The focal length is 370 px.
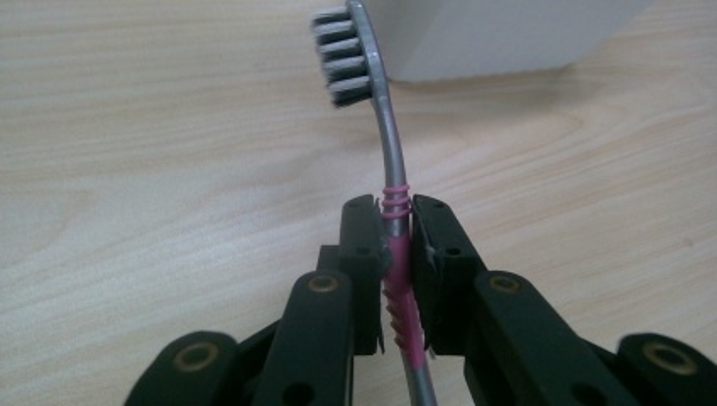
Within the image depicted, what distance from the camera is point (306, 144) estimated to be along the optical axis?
17.4cm

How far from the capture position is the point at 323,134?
177 millimetres

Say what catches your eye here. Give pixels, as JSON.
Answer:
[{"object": "toothbrush", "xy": [389, 181]}]

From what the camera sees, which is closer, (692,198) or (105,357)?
(105,357)

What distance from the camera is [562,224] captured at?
199 mm

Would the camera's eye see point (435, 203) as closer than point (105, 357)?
Yes

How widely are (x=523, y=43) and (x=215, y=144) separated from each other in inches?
6.20

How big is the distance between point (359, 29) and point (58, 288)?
0.14 m

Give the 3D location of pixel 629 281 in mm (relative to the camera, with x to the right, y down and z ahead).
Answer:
(151, 44, 201)

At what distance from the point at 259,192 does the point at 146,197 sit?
4.5cm

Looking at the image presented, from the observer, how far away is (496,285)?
7.2 cm

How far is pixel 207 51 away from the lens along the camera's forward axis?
173mm

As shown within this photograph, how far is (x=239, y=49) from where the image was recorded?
178 millimetres

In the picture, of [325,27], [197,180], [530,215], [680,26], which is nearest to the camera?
[325,27]

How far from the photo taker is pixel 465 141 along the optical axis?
0.648 ft

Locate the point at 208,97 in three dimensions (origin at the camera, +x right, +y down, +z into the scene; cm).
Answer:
(-6.8, -4.8, 16.8)

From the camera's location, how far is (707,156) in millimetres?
244

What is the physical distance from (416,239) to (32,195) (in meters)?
0.15
